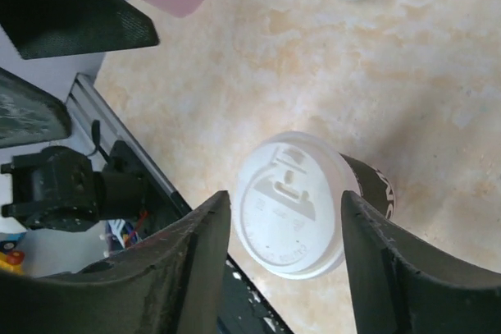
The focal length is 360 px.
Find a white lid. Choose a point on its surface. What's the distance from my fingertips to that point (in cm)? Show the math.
Where the fingertips would meet: pixel (286, 196), depth ≈ 14.9 cm
White lid: pixel (296, 176), depth ≈ 20.7 cm
Ahead = object depth - fingertip depth = 20.7 - 14.9 = 5.8 cm
Right of the fingertips ≈ 0.4 cm
Down from the fingertips ≈ -0.4 cm
Straight-line distance = √(ahead² + right² + down²) = √(5.8² + 0.4² + (-0.4)²) = 5.8 cm
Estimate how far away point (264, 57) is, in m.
0.393
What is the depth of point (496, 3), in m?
0.266
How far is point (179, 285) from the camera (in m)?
0.077
